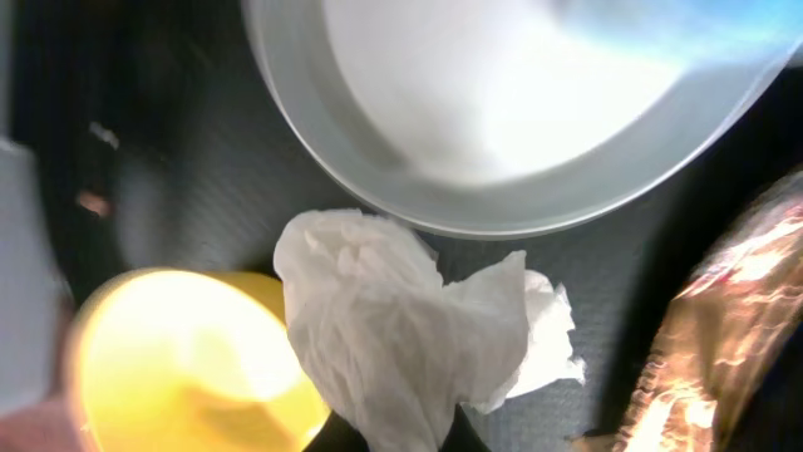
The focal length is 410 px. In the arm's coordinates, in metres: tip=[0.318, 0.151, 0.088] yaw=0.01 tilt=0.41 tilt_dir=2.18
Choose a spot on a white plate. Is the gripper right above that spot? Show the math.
White plate: pixel (502, 101)
Going straight down, the gripper lands at: (447, 282)
Offset right in the picture ≈ 0.022 m
Offset up in the picture ≈ 0.079 m
Picture right, in the arm's axes = (cos(yaw), sin(yaw)) = (cos(0.01), sin(0.01)) = (1.000, 0.010)
Picture up, in the arm's axes = (-sin(yaw), cos(yaw)) = (-0.010, 1.000)
Move = offset right · picture right + offset up · picture up = 0.022 · (1.000, 0.010) + 0.079 · (-0.010, 1.000) = (0.021, 0.079) m
Goal = tip + move = (0.318, 0.151) + (0.021, 0.079) = (0.339, 0.230) m
Distance to move = √(0.021² + 0.079²) = 0.082 m
Lined up (within 0.02 m)? 0.082 ≥ 0.02, so no
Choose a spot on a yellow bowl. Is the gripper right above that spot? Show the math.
Yellow bowl: pixel (190, 365)
Going straight down, the gripper lands at: (447, 282)
Offset right in the picture ≈ -0.132 m
Offset up in the picture ≈ -0.051 m
Picture right, in the arm's axes = (cos(yaw), sin(yaw)) = (cos(0.01), sin(0.01)) = (1.000, 0.010)
Picture up, in the arm's axes = (-sin(yaw), cos(yaw)) = (-0.010, 1.000)
Move = offset right · picture right + offset up · picture up = -0.132 · (1.000, 0.010) + (-0.051) · (-0.010, 1.000) = (-0.131, -0.052) m
Goal = tip + move = (0.318, 0.151) + (-0.131, -0.052) = (0.187, 0.099) m
Distance to move = √((-0.131)² + (-0.052)²) = 0.141 m
Lined up (within 0.02 m)? 0.141 ≥ 0.02, so no
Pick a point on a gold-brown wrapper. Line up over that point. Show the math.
Gold-brown wrapper: pixel (728, 328)
Going straight down, the gripper lands at: (447, 282)
Offset right in the picture ≈ 0.102 m
Offset up in the picture ≈ -0.006 m
Picture right, in the arm's axes = (cos(yaw), sin(yaw)) = (cos(0.01), sin(0.01)) = (1.000, 0.010)
Picture up, in the arm's axes = (-sin(yaw), cos(yaw)) = (-0.010, 1.000)
Move = offset right · picture right + offset up · picture up = 0.102 · (1.000, 0.010) + (-0.006) · (-0.010, 1.000) = (0.102, -0.005) m
Goal = tip + move = (0.318, 0.151) + (0.102, -0.005) = (0.420, 0.146) m
Distance to move = √(0.102² + (-0.005)²) = 0.102 m
Lined up already (within 0.02 m)? 0.102 ≥ 0.02, so no
